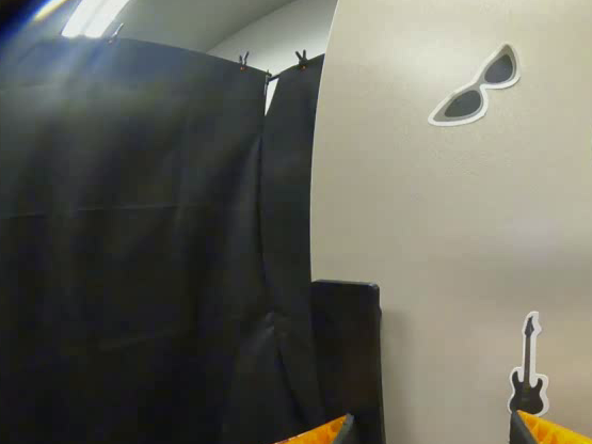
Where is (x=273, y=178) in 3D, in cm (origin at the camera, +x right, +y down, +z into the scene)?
(-7.6, -15.2, 109.2)

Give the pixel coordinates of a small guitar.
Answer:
[529, 370]

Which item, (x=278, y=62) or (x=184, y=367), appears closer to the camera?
(x=184, y=367)

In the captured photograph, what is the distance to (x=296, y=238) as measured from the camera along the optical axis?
3.446 feet

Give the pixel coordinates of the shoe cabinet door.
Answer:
(588, 251)

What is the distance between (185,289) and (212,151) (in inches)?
17.28

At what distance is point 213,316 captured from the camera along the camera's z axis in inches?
36.96

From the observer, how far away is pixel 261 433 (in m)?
0.928

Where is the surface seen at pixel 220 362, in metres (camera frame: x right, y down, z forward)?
(-0.247, 0.430, 0.920)

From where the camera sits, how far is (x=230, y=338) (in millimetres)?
962

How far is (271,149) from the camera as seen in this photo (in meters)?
1.107

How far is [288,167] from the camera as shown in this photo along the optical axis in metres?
1.079

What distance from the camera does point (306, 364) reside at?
1.011 meters

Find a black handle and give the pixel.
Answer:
[351,379]

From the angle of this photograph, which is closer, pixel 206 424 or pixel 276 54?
pixel 206 424

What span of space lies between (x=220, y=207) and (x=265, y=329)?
434 mm

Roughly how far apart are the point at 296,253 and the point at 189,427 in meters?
0.672

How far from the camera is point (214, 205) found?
3.240 feet

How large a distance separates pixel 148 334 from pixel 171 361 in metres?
0.101

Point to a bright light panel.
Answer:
[107,10]
